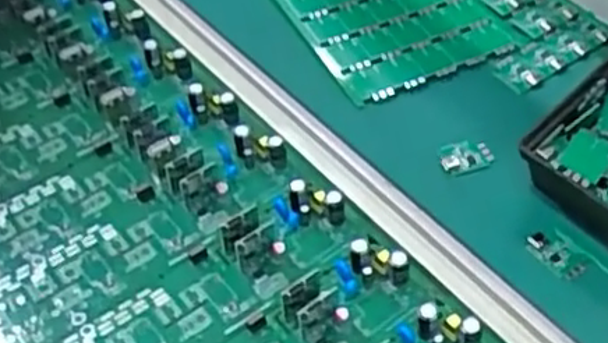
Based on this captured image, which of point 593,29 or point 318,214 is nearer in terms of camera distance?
point 318,214

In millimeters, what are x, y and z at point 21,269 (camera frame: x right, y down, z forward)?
(-135, 47, 427)

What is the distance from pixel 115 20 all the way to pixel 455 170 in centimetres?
24.5

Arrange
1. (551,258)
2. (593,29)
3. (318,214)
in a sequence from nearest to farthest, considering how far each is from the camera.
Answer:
(551,258) → (318,214) → (593,29)

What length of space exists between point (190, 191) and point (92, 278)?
0.062 meters

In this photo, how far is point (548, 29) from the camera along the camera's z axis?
50.6 centimetres

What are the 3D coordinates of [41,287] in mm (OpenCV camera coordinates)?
(-123, 54, 419)

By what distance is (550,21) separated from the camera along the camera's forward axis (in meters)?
0.510

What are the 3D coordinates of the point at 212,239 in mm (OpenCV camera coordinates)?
(-45, 33, 430)

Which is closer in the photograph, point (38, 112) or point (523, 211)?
point (523, 211)

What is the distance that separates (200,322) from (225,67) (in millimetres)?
181

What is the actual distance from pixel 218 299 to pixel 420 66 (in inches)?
7.16

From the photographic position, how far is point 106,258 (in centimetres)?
42.9

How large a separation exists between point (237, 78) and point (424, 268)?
0.177m

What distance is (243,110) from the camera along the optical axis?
0.485 metres

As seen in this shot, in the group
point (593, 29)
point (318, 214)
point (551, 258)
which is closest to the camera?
point (551, 258)

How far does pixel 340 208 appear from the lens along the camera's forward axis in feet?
1.407

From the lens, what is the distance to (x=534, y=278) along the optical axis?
386 millimetres

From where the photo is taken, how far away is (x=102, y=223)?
44.4cm

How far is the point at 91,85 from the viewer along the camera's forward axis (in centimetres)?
49.4

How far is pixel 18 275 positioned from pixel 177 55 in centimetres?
16.3

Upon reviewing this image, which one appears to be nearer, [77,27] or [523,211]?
[523,211]

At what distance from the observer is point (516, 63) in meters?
0.487
